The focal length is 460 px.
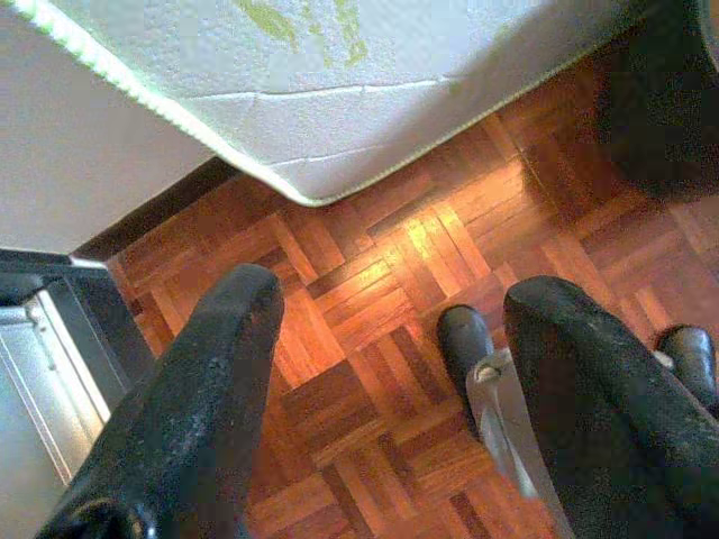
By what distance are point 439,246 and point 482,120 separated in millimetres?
192

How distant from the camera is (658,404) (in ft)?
0.197

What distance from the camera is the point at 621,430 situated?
62mm

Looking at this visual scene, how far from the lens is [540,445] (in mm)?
89

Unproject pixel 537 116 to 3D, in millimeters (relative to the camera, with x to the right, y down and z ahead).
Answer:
(250, -219, 641)

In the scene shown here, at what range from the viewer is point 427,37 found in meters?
0.359

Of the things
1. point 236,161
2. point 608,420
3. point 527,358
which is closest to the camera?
point 608,420

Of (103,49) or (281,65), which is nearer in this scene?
(103,49)

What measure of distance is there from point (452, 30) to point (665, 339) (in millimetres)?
517

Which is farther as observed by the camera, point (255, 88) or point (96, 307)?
point (96, 307)

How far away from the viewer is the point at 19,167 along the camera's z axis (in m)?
0.430

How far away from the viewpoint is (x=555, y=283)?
9.4 centimetres

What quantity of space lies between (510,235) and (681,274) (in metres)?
0.237

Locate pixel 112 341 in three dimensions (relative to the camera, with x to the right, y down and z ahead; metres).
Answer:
(-0.373, 0.108, 0.674)

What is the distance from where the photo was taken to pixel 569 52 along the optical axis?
1.954 feet

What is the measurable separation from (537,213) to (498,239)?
0.066m

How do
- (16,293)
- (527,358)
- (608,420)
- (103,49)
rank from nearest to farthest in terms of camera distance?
1. (608,420)
2. (527,358)
3. (103,49)
4. (16,293)

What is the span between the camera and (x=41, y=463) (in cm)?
57.1

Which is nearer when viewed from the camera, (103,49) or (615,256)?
(103,49)

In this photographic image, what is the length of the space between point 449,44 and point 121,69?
280mm

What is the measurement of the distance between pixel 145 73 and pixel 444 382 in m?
0.554

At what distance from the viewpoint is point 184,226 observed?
718 millimetres

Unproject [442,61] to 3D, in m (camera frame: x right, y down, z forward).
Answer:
(0.074, -0.193, 0.416)
